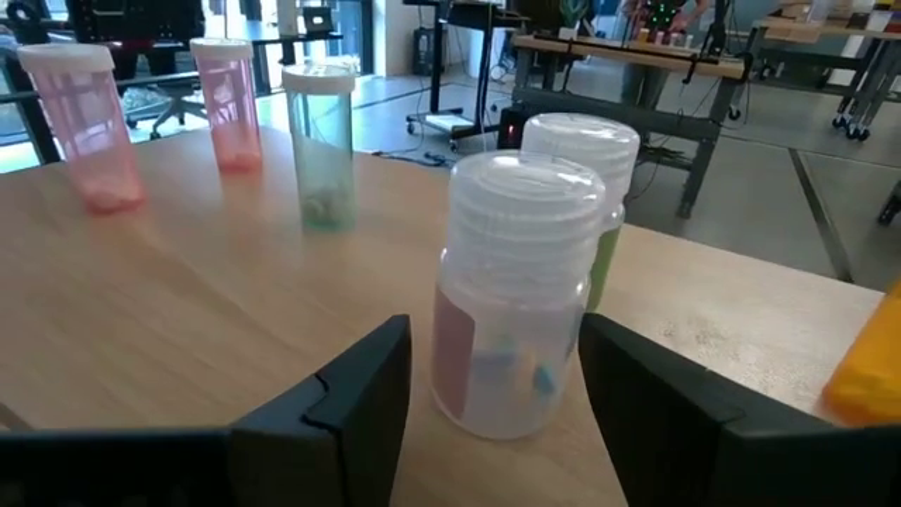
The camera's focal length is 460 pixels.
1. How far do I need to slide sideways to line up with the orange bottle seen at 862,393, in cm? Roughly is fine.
9 centimetres to the right
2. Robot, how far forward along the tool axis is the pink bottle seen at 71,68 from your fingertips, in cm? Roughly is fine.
~8 centimetres
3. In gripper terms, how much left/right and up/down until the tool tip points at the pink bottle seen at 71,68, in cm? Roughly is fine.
15 centimetres to the left; 6 centimetres up
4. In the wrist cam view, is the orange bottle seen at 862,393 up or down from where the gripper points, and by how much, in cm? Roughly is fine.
2 centimetres down
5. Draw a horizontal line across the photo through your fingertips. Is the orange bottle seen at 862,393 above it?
no
